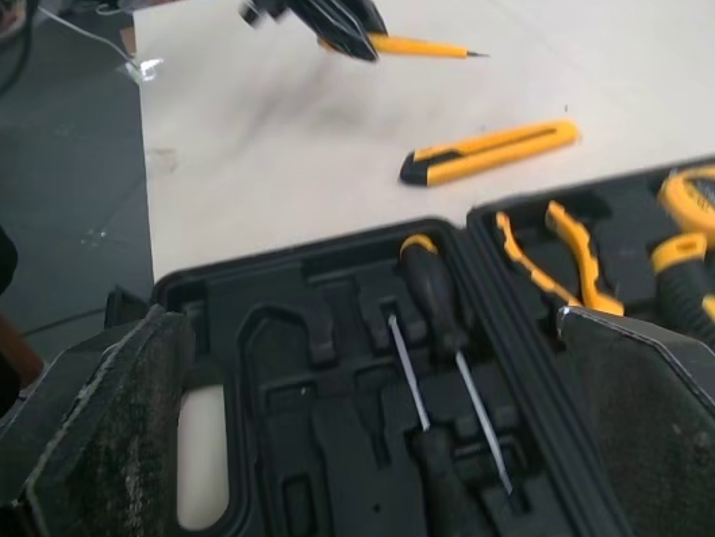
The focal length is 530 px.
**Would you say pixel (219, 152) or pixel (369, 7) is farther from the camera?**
Of pixel (219, 152) and pixel (369, 7), the one farther from the camera is pixel (219, 152).

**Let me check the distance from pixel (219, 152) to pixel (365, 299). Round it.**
Measured in 3D, the distance from pixel (219, 152) to pixel (365, 299) is 9 inches.

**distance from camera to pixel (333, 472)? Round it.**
The distance between the lens and pixel (333, 472) is 9 inches.

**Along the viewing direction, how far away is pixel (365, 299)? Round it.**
The scene depth at pixel (365, 299) is 12 inches.

